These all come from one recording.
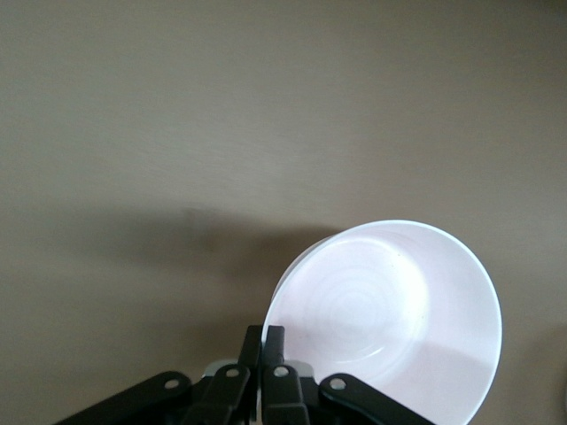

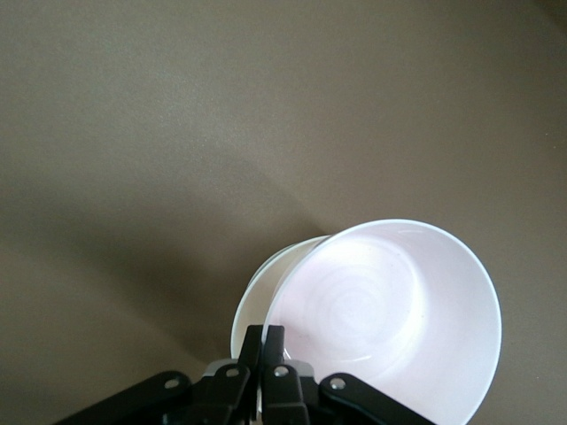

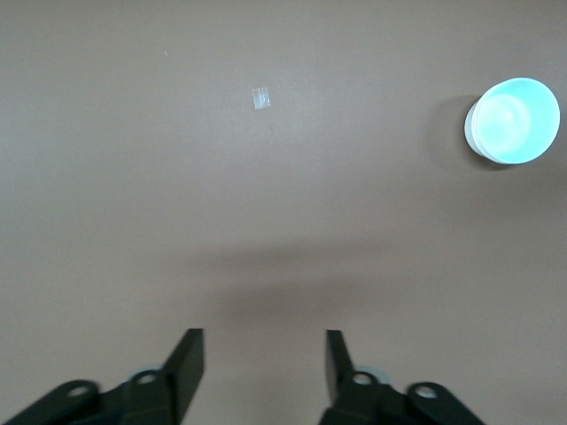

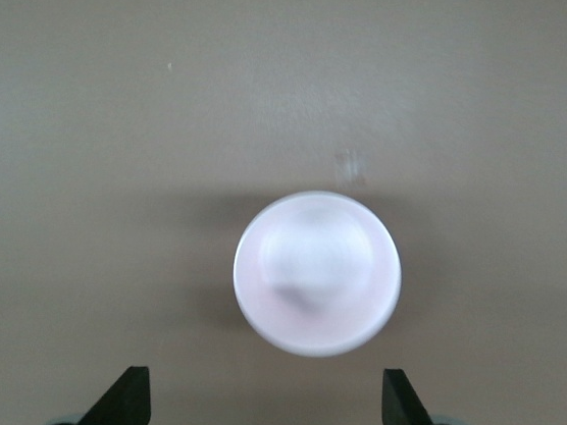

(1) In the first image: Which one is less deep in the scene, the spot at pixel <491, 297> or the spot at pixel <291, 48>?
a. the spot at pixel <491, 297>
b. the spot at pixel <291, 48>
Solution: a
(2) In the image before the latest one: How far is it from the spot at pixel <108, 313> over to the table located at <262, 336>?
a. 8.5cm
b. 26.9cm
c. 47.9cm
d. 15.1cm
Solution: b
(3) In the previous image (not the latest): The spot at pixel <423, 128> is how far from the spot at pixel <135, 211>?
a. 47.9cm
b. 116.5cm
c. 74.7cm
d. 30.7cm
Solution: a
